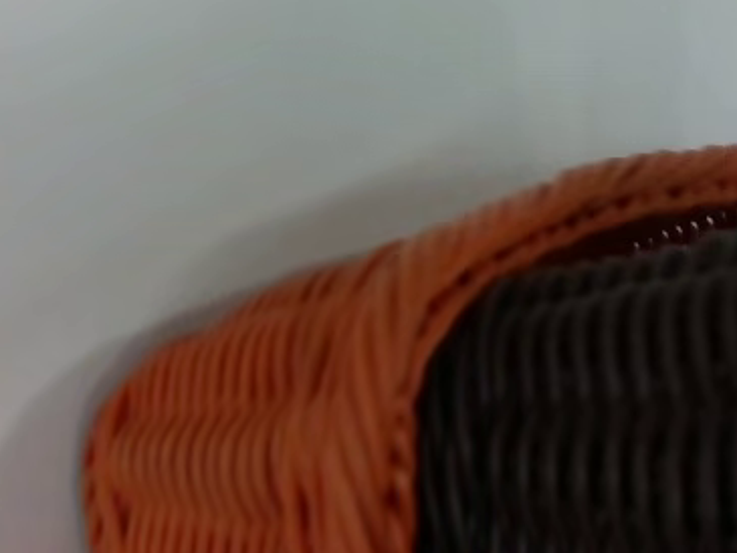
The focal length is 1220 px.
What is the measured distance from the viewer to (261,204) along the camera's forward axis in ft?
0.957

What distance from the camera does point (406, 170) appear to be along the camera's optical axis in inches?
13.27

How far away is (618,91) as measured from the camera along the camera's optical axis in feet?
1.426

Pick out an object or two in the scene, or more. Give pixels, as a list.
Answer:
- brown weave (705, 475)
- orange wall (261, 517)

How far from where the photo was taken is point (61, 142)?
0.245 m

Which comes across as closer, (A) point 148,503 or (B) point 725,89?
(A) point 148,503

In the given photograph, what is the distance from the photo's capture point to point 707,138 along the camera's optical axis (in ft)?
1.645

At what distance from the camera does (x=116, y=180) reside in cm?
25.6

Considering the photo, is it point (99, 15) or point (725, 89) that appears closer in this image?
point (99, 15)

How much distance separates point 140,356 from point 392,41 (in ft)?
0.379

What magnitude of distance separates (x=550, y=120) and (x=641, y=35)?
73 mm

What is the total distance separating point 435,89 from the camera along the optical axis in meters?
0.344

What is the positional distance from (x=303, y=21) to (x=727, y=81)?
274mm

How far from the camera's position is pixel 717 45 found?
0.502 m

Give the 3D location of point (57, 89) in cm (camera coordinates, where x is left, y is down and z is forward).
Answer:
(6.1, -3.7, 24.3)

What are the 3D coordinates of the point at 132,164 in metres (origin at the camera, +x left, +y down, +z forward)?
(0.050, -0.024, 0.259)

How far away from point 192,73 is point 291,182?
0.041 m
